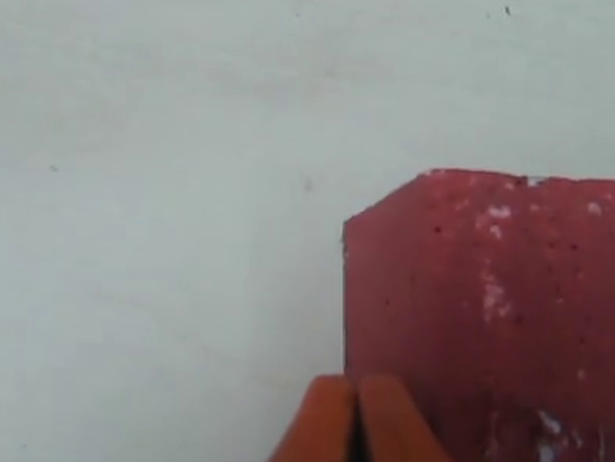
<question>What's the distance from my viewpoint to point (2,437)? [centimetres]</question>
<answer>14.9 cm</answer>
<question>Between point (220,329) and point (545,30), how far is it? [centimetres]</question>
<answer>11.4 cm</answer>
<question>Roughly how far is point (550,291) from point (337,181) in the actual scene? [centimetres]</question>
<answer>7.5 cm</answer>
<question>Which of point (545,30) and point (220,329) is at the front, depth-wise?</question>
<answer>point (220,329)</answer>
<question>Checking: how far is point (550,291) from my camera right now? [centimetres]</question>
<answer>10.9 cm</answer>
<question>From where this photo was taken, how far away is point (263,13)? [centimetres]</question>
<answer>17.8 cm</answer>
<question>Find out if point (337,181) is farther than 30 cm from the camera
Yes or no?</question>
<answer>no</answer>
